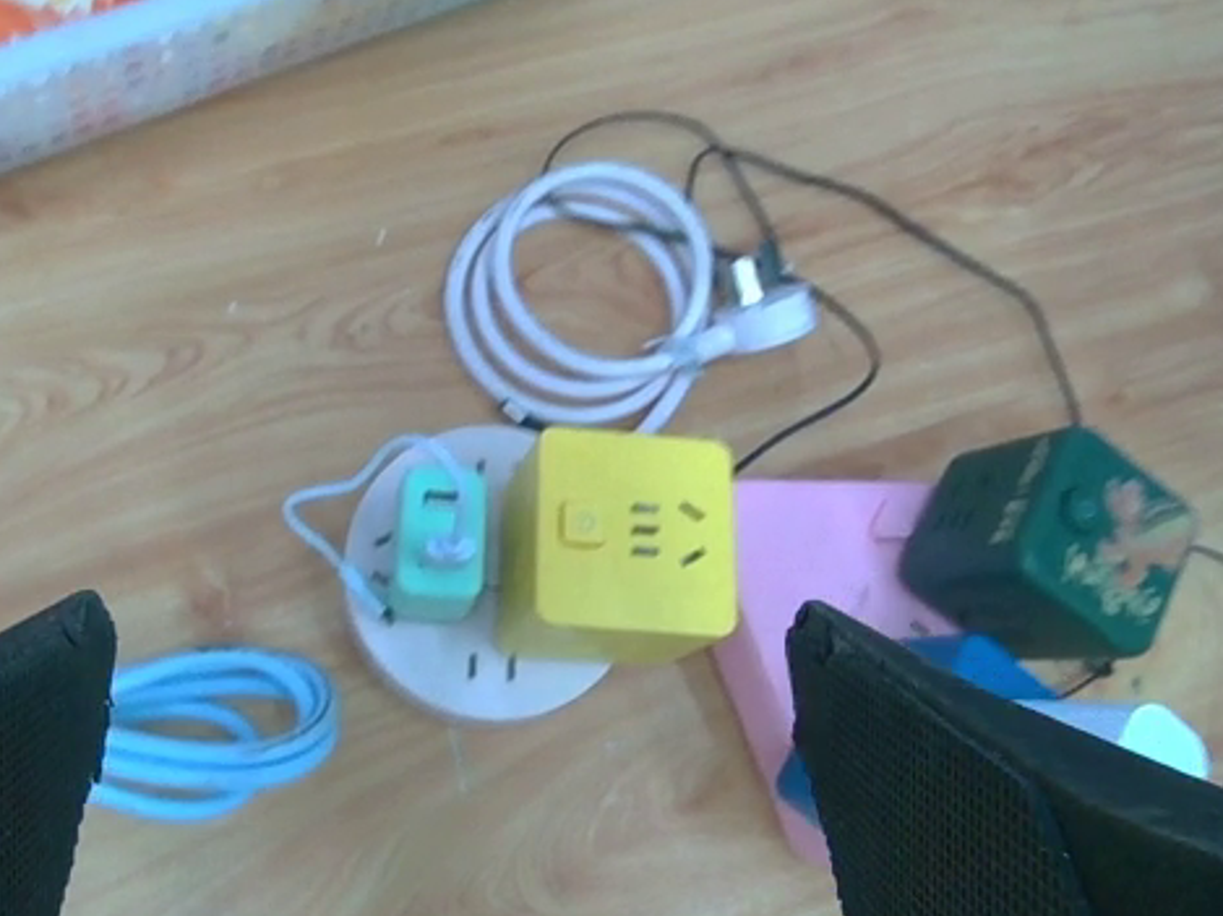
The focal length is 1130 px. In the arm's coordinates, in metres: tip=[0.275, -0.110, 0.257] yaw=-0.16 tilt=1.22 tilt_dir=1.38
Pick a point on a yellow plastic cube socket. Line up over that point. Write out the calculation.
Yellow plastic cube socket: pixel (619, 533)
Going straight down, the gripper lands at: (382, 780)
Offset right in the picture: about 0.063 m
Offset up in the picture: about 0.063 m
Picture right, in the arm's axes = (cos(yaw), sin(yaw)) = (cos(-0.16), sin(-0.16)) = (0.987, -0.159)
Picture up, in the arm's axes = (-sin(yaw), cos(yaw)) = (0.159, 0.987)
Move = offset right * picture right + offset up * picture up = 0.063 * (0.987, -0.159) + 0.063 * (0.159, 0.987) = (0.072, 0.052) m
New position = tip + move = (0.275, -0.110) + (0.072, 0.052) = (0.347, -0.058) m
Length of the move = sqrt(0.072^2 + 0.052^2) = 0.089 m
Lined up already (within 0.02 m)? 0.089 >= 0.02, so no
